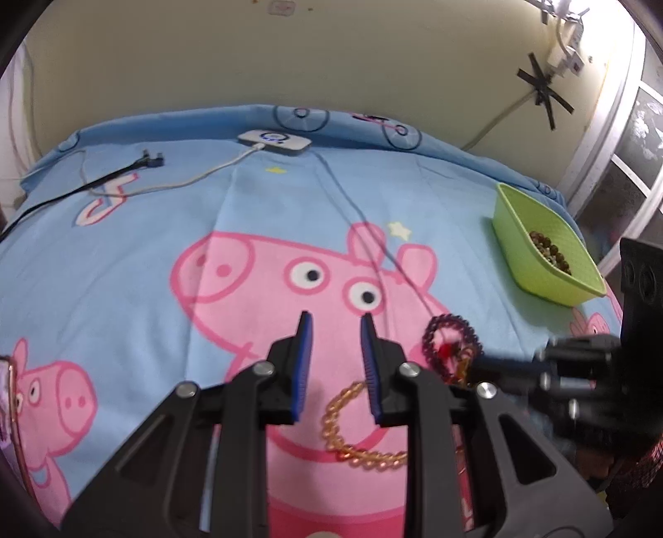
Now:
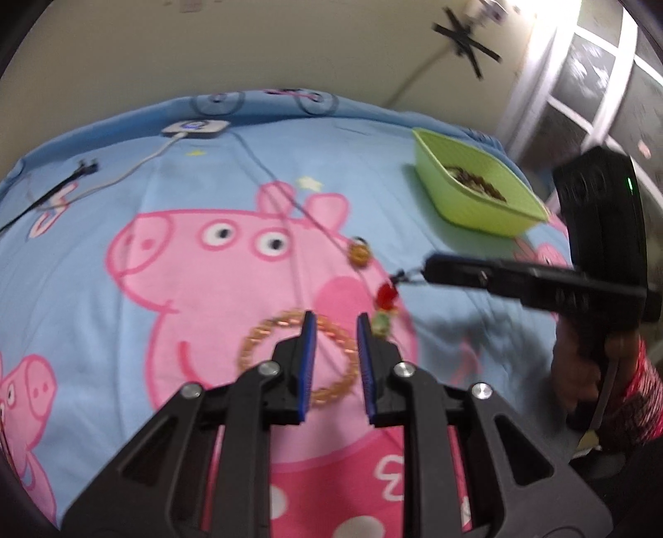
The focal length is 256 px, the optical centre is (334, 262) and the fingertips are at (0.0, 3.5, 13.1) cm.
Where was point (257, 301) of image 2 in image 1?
[347, 359]
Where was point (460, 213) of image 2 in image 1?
[533, 280]
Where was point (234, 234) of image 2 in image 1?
[324, 278]
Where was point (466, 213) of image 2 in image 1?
[537, 281]
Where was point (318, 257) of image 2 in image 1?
[409, 317]
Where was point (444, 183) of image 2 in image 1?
[523, 247]
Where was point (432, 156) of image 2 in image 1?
[516, 217]
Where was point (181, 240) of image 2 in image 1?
[263, 273]
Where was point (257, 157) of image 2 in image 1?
[343, 187]
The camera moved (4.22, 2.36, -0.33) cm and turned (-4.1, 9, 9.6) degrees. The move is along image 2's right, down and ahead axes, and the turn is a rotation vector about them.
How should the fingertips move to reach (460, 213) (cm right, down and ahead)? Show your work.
Match in image 1: (533, 280)
Lens distortion: too large to triangulate
Estimated depth ≈ 24.0 cm
Right of the camera ≈ 13.1 cm
Down from the camera ≈ -5.1 cm
Offset = (right, down, depth) - fingertips = (13.1, -5.1, 24.0) - (0.0, 3.5, 13.1) = (13.1, -8.6, 10.9) cm
Between the fingers? no
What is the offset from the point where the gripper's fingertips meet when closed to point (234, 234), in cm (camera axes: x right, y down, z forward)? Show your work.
Match in image 1: (324, 278)
Lens distortion: too large to triangulate
Estimated depth ≈ 18.7 cm
Right of the camera ≈ -7.8 cm
Down from the camera ≈ -2.1 cm
Offset = (right, down, depth) - fingertips = (-7.8, -2.1, 18.7) - (0.0, 3.5, 13.1) = (-7.8, -5.6, 5.6) cm
Between the fingers? no
